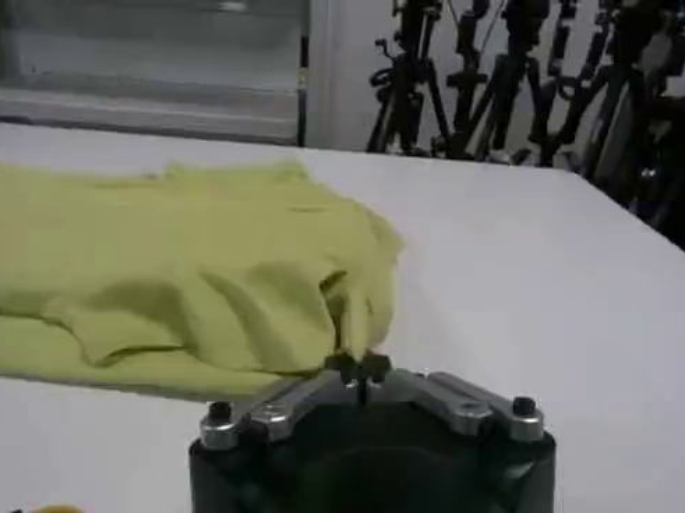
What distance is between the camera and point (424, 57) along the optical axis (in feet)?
3.264

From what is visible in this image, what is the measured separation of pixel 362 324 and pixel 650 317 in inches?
8.21

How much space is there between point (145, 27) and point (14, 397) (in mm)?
1391

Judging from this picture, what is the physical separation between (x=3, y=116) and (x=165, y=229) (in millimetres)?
1101

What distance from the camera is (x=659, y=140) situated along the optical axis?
3.897 ft

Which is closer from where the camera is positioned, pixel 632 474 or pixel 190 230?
pixel 632 474

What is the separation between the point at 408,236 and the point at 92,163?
0.364m

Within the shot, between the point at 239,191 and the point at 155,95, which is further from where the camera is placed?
the point at 155,95

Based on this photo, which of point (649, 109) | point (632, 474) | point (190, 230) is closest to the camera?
point (632, 474)

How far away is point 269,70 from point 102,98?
46.7 centimetres

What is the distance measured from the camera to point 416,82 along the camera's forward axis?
3.429 feet

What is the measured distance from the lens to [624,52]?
1127 millimetres

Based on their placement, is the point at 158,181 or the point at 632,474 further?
the point at 158,181

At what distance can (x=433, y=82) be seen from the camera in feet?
3.783

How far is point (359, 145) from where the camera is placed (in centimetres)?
154.1

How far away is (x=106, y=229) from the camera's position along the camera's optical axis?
352 mm

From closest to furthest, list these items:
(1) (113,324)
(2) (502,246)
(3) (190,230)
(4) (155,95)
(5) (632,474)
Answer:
(5) (632,474)
(1) (113,324)
(3) (190,230)
(2) (502,246)
(4) (155,95)

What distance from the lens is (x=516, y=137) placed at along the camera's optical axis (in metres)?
1.319

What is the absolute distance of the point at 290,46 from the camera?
52.75 inches

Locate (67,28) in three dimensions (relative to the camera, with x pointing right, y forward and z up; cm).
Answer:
(-78.9, 133.0, 65.3)

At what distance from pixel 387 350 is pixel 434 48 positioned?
1.437 m

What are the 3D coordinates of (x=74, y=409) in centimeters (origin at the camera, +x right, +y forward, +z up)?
(-12.2, 20.8, -6.9)

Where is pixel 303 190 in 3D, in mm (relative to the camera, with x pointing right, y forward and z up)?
(-39, 462, 66)
